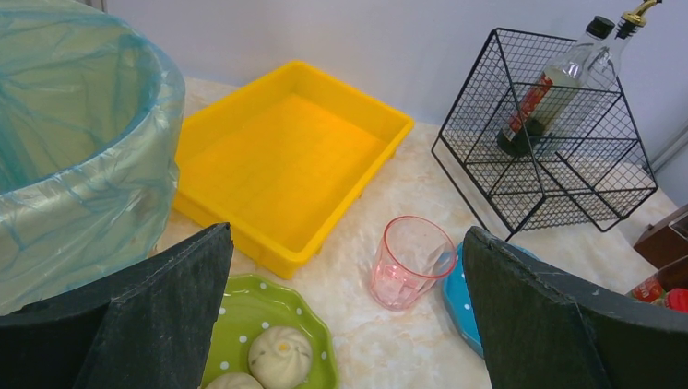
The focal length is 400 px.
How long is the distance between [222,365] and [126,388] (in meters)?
0.323

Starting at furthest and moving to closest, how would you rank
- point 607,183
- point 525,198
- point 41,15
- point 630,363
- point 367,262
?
point 607,183 > point 525,198 > point 367,262 > point 41,15 > point 630,363

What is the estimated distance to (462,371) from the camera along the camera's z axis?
44.4 centimetres

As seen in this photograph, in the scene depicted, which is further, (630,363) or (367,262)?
(367,262)

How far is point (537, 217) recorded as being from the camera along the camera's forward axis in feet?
2.203

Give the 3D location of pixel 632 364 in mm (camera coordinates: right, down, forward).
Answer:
(44, 26, 61)

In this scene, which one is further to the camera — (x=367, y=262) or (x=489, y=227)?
(x=489, y=227)

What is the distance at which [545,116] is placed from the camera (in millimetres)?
659

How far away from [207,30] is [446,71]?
0.439 meters

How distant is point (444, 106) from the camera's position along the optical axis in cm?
80.6

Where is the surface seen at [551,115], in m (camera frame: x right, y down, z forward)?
(0.350, -0.133, 0.664)

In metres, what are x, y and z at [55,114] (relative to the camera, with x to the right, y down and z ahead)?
(-0.257, -0.071, 0.349)

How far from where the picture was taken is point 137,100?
0.965ft

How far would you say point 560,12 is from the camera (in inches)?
27.01

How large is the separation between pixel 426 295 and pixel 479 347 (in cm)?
8.5

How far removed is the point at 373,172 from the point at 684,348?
1.621 feet

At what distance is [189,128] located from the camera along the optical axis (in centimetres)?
52.1

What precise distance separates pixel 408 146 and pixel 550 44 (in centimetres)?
32.8

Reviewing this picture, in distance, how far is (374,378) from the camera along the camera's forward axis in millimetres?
413

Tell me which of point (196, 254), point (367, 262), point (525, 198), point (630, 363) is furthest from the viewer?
point (525, 198)

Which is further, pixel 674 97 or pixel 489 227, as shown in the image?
pixel 674 97

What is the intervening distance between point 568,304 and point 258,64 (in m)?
0.715

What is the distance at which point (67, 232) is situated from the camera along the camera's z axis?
201 millimetres
